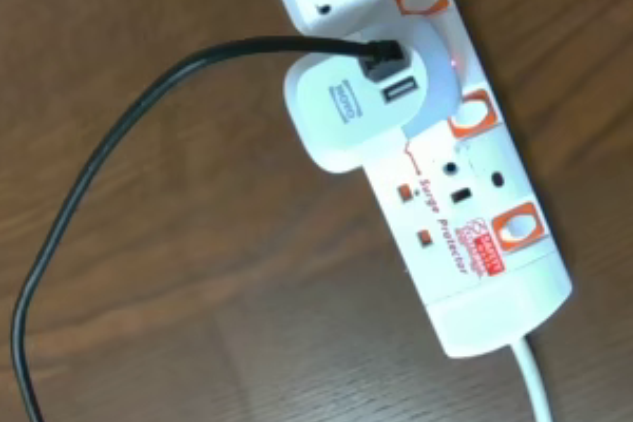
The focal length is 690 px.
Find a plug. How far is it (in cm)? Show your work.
Location: (368, 102)
Edge pixels: (297, 131), (449, 58)
Size in the image = sqrt((449 - 297)**2 + (131 - 58)**2) = 169 px
True size ~ 6.7 cm
Depth = focal length * true size / size in the image = 690 * 6.7 / 169 = 27.4 cm
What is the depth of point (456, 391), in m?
0.350
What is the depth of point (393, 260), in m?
0.343
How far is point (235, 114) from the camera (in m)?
0.343
